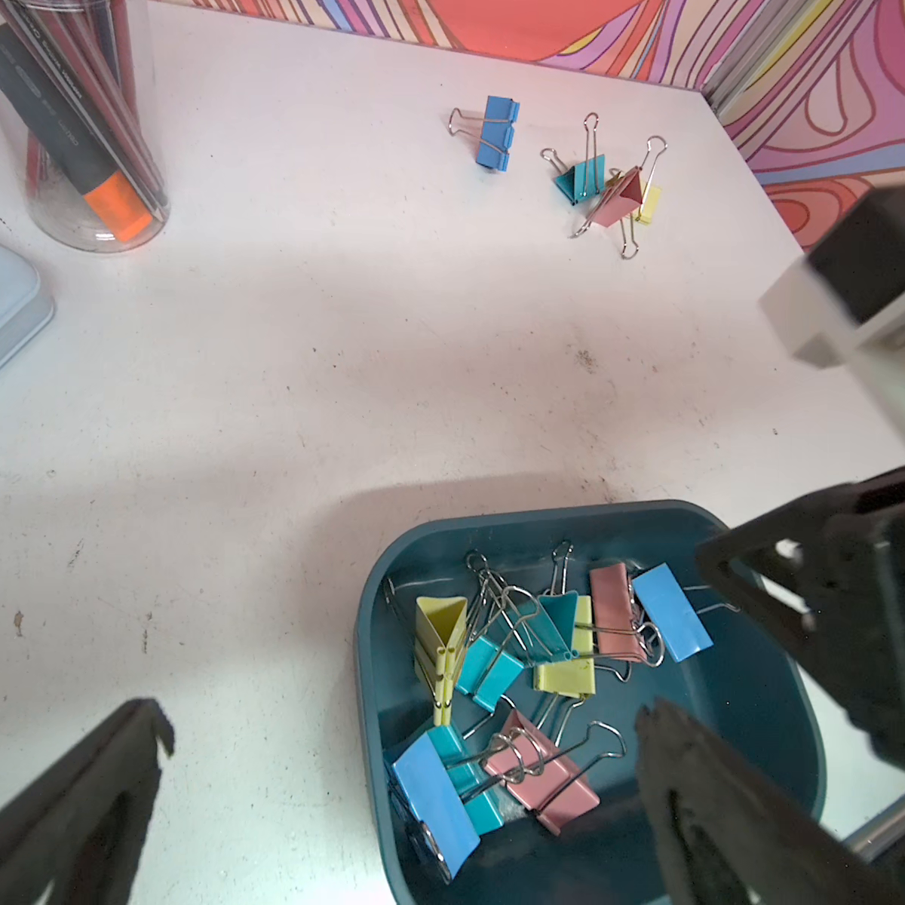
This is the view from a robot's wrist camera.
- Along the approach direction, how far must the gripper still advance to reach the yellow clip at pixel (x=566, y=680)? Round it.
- 14 cm
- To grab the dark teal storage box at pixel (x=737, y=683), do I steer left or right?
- right
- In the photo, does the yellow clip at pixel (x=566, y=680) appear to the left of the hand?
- no
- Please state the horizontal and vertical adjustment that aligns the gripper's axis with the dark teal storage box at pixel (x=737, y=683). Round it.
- right: 21 cm, down: 17 cm
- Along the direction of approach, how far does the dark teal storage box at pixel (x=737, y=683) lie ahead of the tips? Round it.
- 15 cm
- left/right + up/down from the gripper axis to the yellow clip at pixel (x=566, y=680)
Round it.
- right: 10 cm, down: 16 cm
